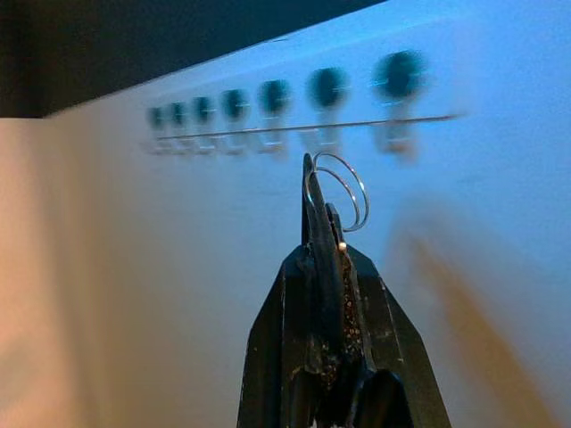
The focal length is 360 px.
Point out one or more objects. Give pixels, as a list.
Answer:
- key ring (337, 189)

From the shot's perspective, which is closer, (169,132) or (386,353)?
(386,353)

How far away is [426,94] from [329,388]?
0.14 m

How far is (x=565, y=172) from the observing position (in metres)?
0.13

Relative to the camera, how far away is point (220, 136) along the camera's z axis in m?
0.28

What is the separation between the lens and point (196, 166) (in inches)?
12.10

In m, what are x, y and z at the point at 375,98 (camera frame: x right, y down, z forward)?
(0.044, -0.055, 0.179)

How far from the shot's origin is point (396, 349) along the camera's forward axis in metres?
0.07

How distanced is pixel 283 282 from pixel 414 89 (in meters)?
0.12

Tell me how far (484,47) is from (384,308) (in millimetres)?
121

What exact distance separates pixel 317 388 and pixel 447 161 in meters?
0.12

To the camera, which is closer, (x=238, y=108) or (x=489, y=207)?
(x=489, y=207)

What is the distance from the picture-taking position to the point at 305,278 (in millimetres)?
82

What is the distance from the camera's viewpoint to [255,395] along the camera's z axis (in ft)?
0.21

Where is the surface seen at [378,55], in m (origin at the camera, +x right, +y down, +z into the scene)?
(0.045, -0.074, 0.173)

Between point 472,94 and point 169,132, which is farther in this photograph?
point 169,132

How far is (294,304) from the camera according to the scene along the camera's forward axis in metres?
0.08

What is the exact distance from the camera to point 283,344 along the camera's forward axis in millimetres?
70
